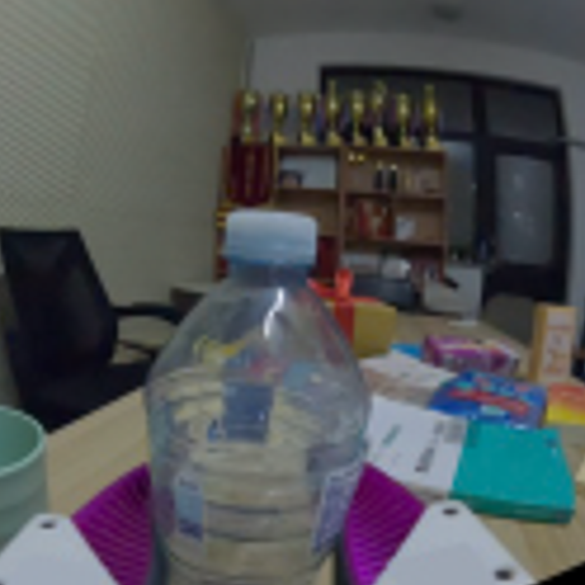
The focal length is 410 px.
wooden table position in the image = (554, 540)
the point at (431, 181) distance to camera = 3.2 m
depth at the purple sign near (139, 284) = not visible
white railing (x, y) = not visible
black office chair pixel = (58, 309)
